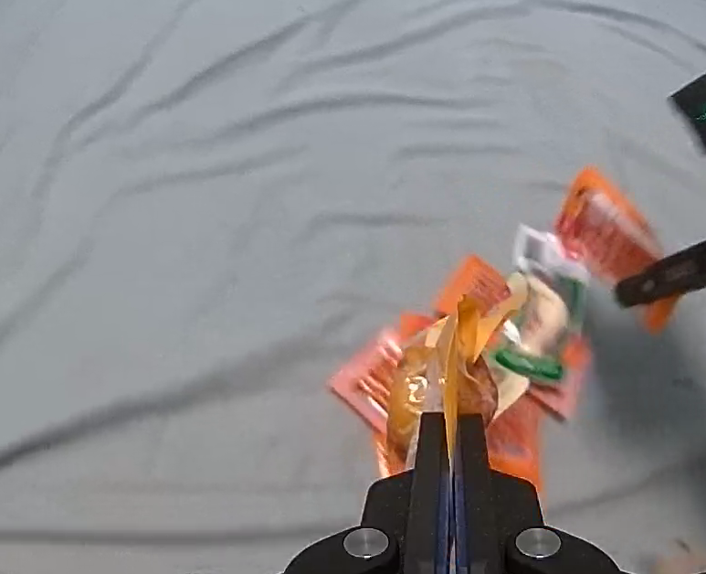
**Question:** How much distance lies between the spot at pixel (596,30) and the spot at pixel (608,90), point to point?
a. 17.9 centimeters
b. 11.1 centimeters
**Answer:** b. 11.1 centimeters

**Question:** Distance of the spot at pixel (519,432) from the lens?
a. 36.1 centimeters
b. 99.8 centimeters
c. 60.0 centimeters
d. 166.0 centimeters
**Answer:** a. 36.1 centimeters

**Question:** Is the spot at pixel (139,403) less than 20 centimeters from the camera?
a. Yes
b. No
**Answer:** b. No

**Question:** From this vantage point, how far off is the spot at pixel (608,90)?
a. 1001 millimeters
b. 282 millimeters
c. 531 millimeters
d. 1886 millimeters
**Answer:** c. 531 millimeters

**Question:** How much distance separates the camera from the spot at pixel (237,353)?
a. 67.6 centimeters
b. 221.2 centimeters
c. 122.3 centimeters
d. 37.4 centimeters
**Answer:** d. 37.4 centimeters

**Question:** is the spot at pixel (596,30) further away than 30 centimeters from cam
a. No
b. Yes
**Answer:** b. Yes

